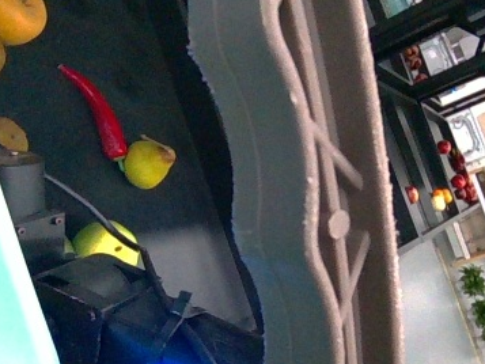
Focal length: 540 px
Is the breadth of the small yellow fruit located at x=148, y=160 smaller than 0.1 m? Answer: yes
